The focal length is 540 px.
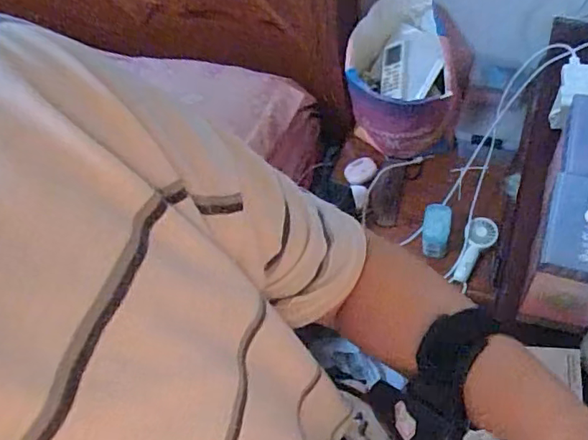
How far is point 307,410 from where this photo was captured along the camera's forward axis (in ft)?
1.001

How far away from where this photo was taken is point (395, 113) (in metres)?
0.927

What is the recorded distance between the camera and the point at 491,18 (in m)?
0.997

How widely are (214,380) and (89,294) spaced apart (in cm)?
6.2

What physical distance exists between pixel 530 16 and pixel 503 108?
170 mm

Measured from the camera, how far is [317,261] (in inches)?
12.21

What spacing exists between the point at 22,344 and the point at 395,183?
3.154 feet

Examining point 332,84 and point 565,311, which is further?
point 332,84

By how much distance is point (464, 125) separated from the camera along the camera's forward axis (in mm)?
994

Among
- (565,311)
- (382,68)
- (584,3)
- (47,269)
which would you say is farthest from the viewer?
(382,68)

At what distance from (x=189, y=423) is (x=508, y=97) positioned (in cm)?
88.1

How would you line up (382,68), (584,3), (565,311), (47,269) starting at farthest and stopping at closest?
(382,68) > (584,3) > (565,311) > (47,269)

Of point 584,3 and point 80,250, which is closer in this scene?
point 80,250

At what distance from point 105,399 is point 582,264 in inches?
17.14

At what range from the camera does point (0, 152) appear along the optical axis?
185 mm

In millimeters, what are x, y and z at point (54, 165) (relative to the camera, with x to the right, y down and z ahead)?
(-69, -16, 191)

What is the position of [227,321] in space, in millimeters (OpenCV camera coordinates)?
(-24, 43, 241)

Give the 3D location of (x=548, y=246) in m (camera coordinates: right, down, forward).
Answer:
(0.251, 0.026, 0.491)

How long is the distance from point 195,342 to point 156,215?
0.051m

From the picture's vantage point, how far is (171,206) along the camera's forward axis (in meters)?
0.222

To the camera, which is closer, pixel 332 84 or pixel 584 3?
pixel 584 3

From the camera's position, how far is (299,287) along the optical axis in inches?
12.29

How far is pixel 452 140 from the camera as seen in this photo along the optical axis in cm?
101.3
